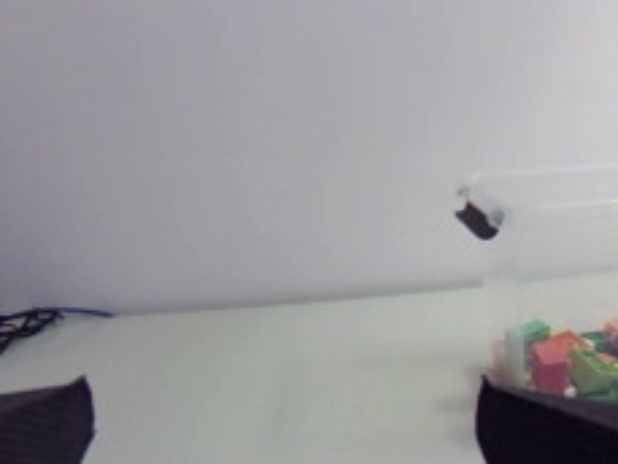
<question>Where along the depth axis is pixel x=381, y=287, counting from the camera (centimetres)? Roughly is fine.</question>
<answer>81</answer>
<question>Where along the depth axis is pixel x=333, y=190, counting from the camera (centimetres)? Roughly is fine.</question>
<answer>79</answer>
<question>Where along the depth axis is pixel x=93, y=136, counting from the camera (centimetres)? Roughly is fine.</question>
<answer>78</answer>
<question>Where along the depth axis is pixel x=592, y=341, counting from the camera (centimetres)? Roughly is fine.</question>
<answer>40</answer>
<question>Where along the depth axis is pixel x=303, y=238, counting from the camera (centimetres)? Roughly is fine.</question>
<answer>80</answer>
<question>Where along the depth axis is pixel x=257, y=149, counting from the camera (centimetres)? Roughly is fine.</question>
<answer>78</answer>
